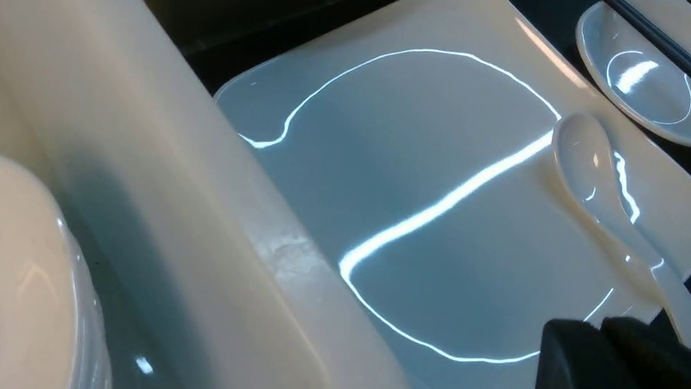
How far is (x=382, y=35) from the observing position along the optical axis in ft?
1.35

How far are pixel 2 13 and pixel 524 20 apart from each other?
30.9 cm

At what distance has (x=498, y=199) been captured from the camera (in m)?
0.38

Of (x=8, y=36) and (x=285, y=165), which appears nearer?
(x=8, y=36)

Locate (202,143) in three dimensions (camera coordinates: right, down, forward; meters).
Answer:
(-0.042, -0.015, 0.190)

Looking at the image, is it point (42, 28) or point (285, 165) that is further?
point (285, 165)

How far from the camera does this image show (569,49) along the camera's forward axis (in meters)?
0.46

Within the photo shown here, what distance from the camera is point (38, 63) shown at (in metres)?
0.27

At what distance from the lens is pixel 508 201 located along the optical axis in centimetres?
37.6

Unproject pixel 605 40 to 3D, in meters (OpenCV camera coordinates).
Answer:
(0.183, -0.108, 0.452)

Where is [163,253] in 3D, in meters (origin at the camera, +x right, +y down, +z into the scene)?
(-0.067, 0.022, 0.236)

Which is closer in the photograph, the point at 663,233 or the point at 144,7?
the point at 144,7

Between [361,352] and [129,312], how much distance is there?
164mm

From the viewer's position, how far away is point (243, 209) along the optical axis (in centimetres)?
18.3

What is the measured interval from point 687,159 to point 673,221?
73mm

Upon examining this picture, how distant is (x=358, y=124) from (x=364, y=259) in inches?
3.40

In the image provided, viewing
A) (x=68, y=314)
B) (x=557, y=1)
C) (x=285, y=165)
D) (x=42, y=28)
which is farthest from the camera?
(x=557, y=1)

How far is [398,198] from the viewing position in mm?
358

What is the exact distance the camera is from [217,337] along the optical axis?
0.737ft

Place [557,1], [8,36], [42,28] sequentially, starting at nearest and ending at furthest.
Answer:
[42,28]
[8,36]
[557,1]

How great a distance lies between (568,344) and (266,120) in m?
0.27

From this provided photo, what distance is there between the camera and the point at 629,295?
0.36 metres

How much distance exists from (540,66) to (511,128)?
0.05m
